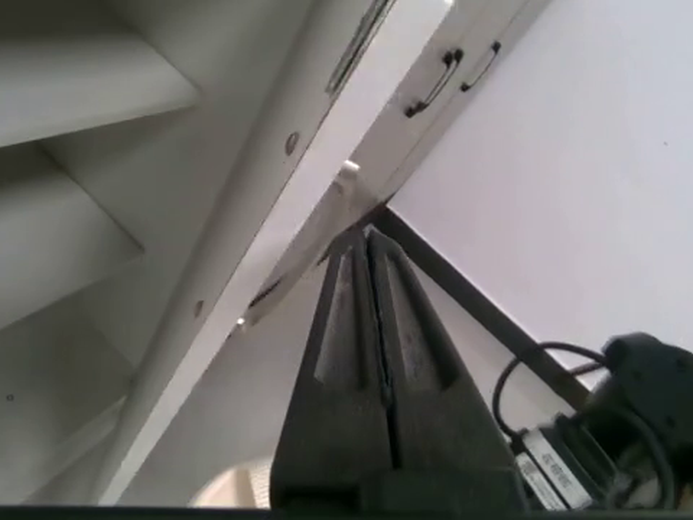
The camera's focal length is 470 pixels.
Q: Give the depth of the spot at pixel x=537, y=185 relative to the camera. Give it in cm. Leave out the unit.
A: 113.4
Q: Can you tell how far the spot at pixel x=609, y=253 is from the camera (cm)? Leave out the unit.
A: 113.2
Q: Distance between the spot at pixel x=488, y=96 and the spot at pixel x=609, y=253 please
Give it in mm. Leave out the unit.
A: 469
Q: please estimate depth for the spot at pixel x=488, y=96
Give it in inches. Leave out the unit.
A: 43.1
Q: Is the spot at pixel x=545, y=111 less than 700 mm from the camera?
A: no
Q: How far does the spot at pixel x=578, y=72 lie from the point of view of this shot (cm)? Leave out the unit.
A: 100.3
